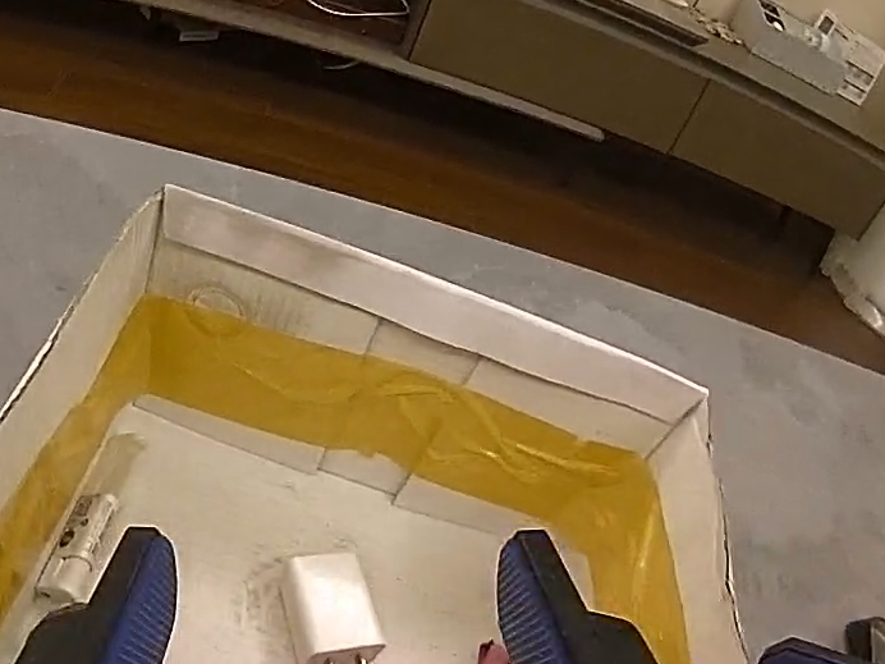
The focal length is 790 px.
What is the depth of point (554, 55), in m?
1.375
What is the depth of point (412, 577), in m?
0.330
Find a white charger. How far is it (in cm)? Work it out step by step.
Pixel: (331, 616)
Edge pixels: (292, 634), (376, 616)
Size in the image = sqrt((376 - 292)^2 + (634 - 616)^2) = 86 px
Actual size ≈ 3.3 cm
Distance from the camera = focal length * actual size / size in the image = 790 * 3.3 / 86 = 30.3 cm
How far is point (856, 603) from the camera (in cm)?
39.0
